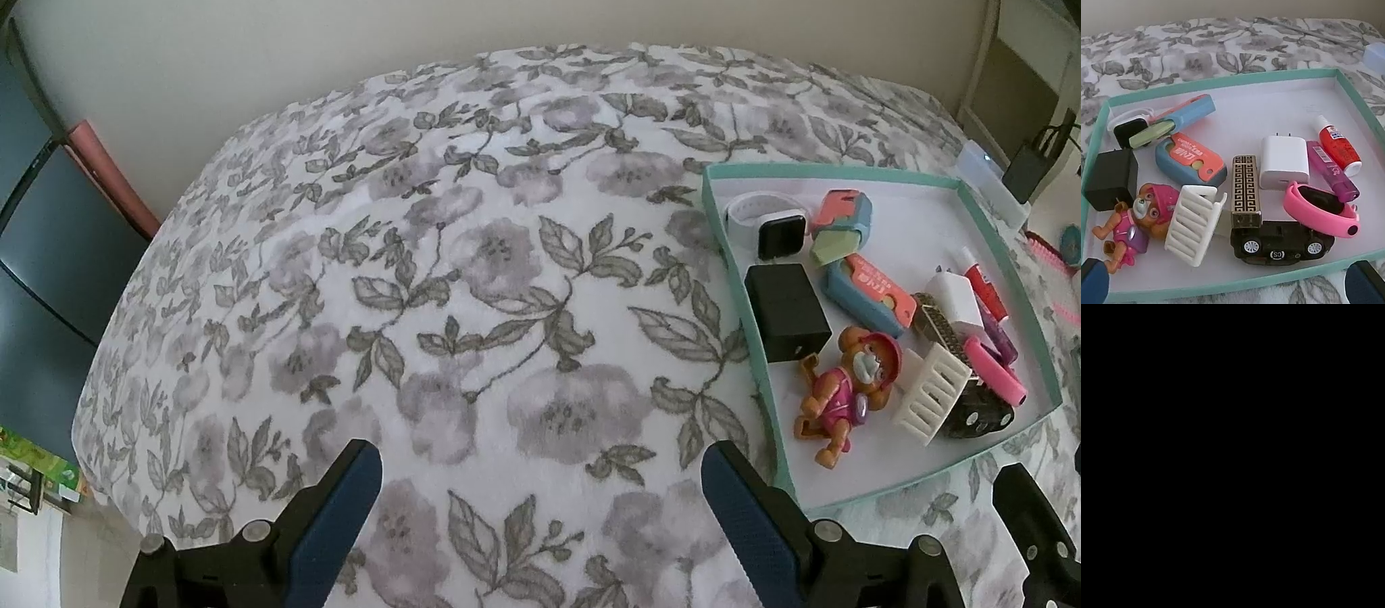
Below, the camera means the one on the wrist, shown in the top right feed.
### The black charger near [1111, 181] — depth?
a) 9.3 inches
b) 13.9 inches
a

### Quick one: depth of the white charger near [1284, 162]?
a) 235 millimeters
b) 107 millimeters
a

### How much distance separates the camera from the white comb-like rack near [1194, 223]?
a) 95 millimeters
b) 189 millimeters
b

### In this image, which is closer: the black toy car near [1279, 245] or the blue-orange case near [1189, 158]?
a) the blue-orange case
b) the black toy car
b

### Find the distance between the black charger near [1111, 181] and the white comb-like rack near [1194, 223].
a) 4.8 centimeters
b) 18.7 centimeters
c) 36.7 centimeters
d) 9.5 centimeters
d

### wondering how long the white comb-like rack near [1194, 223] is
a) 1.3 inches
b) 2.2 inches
b

